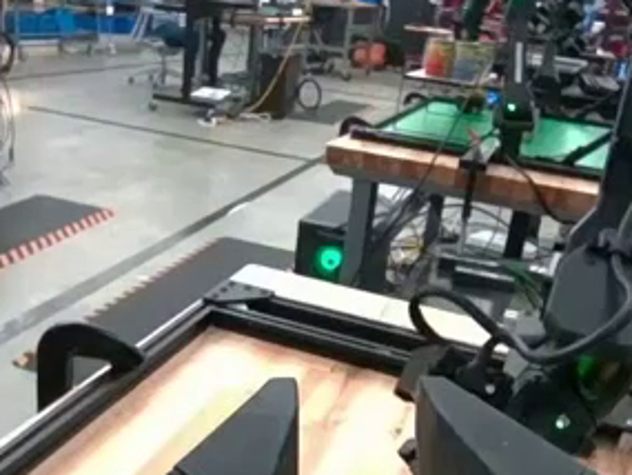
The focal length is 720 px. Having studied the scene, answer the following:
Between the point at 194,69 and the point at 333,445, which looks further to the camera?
the point at 194,69

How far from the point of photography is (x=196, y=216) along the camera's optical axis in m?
3.52

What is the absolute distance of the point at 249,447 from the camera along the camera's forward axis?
0.08 m

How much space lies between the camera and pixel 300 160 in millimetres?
4712

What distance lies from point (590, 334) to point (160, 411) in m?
0.36

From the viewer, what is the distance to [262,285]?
827 millimetres

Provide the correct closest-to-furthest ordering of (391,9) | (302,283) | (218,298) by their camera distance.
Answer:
(218,298)
(302,283)
(391,9)

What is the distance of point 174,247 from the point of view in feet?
10.23

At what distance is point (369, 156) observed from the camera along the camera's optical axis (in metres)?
1.70

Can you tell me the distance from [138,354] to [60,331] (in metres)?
0.07

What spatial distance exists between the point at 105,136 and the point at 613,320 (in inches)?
185.32

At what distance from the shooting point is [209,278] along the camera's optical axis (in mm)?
2854

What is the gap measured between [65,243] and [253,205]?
103.8 centimetres

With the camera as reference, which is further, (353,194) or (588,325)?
(353,194)

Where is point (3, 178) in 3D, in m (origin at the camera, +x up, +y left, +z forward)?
(0.307, 1.649, 3.767)

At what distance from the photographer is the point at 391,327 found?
751 millimetres

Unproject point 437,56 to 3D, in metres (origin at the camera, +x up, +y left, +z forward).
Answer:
(0.537, -0.363, 2.198)

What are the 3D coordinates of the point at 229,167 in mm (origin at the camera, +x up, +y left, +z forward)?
(416, 525, 4373)

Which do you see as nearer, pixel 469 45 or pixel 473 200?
pixel 473 200

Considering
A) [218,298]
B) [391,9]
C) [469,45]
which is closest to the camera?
[218,298]

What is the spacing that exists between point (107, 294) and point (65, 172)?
1614 mm

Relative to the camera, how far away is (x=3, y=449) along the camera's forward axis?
0.49m

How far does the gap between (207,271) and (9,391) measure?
1.07 m
